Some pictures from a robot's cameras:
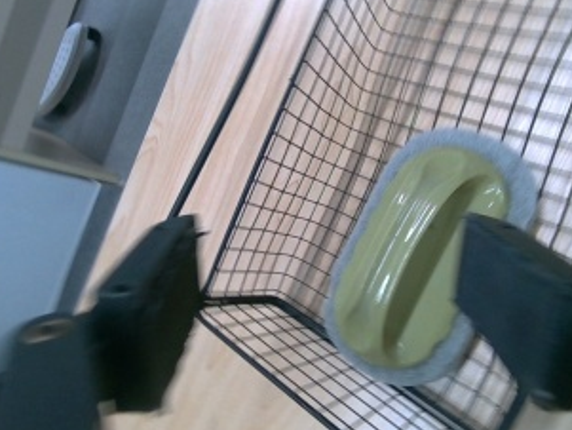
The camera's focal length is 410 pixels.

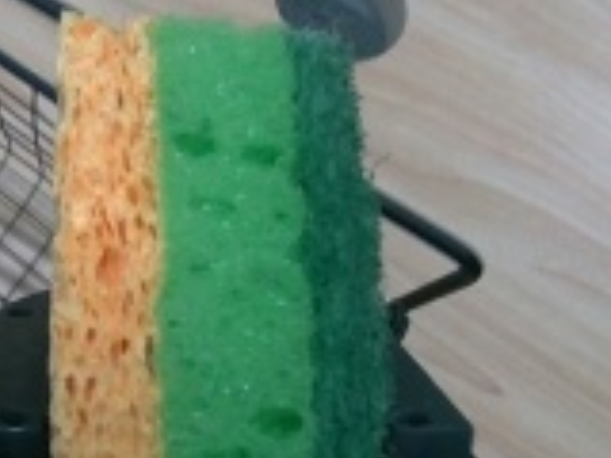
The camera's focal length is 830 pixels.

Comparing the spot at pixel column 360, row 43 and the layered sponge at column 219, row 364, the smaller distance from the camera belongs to the layered sponge at column 219, row 364.
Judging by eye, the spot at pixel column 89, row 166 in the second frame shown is 0.071m from the camera.
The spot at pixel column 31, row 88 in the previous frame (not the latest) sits 1.134m from the camera.
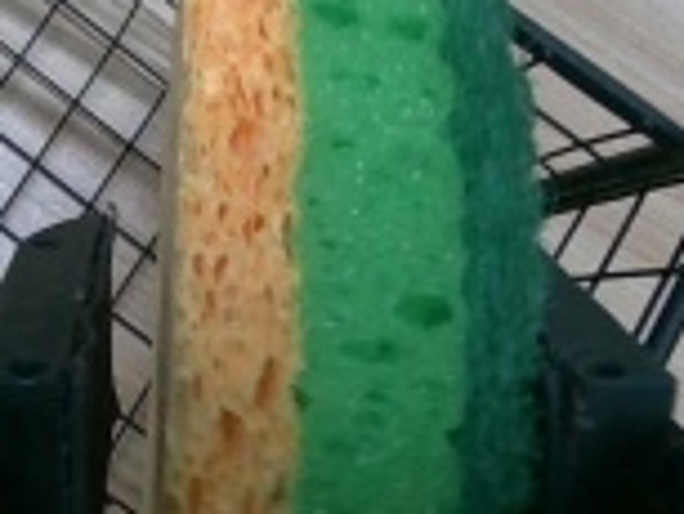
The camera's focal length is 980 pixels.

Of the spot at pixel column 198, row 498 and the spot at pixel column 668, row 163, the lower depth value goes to the spot at pixel column 198, row 498.
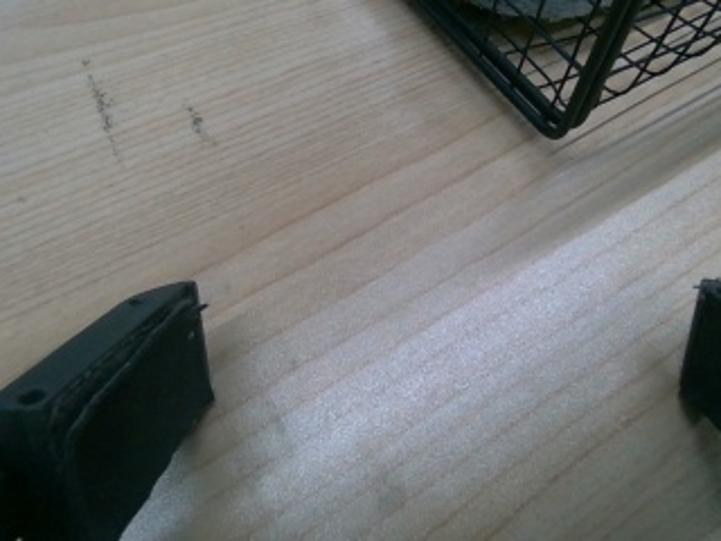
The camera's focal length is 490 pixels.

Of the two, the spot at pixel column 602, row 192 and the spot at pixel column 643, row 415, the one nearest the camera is the spot at pixel column 643, row 415.
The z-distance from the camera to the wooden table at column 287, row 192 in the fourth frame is 0.121m.
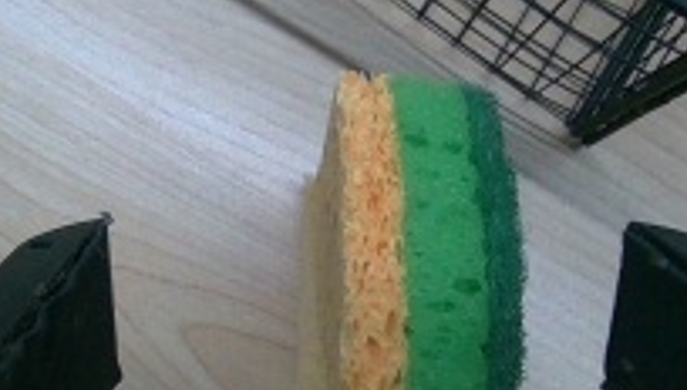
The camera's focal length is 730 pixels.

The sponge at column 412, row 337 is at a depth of 0.104m.
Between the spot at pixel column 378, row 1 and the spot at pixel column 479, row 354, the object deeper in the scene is the spot at pixel column 378, row 1.
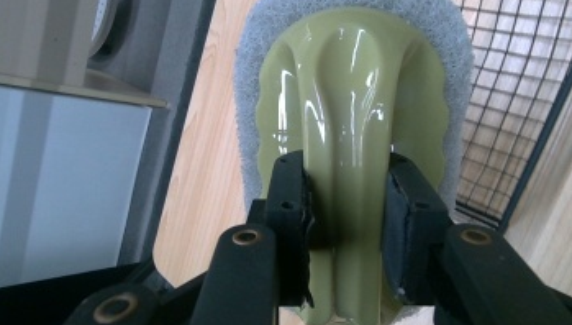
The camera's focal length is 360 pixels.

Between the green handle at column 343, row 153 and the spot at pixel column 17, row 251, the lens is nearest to the green handle at column 343, row 153.
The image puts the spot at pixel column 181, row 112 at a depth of 1.442m.
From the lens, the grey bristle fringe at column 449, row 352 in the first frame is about 0.193m away.
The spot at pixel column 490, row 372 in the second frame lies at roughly 0.289m from the camera.
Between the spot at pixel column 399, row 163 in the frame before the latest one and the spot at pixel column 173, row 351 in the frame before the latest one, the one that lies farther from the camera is the spot at pixel column 173, row 351 in the frame before the latest one.
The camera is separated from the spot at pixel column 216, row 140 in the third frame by 0.068m.
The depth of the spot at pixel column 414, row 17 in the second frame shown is 0.331m.
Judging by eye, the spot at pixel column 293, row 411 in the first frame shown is 0.266m from the camera.
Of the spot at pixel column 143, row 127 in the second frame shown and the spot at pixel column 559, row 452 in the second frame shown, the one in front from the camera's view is the spot at pixel column 143, row 127 in the second frame shown.
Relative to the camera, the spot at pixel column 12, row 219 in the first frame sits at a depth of 1.195m.
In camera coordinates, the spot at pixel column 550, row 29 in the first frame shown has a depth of 0.215m.
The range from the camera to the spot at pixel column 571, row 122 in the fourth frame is 0.106m.
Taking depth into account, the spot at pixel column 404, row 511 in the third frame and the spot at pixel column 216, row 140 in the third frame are 0.029m apart.
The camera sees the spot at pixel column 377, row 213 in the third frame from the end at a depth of 0.116m.
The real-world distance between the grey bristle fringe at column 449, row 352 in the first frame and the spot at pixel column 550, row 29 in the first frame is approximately 0.175m.
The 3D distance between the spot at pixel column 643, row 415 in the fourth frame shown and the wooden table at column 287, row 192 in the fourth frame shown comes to 0.092m.
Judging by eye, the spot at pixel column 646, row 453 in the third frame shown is 0.077m from the camera.
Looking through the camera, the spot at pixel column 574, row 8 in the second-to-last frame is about 0.226m away.
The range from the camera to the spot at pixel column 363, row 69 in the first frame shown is 0.274m.
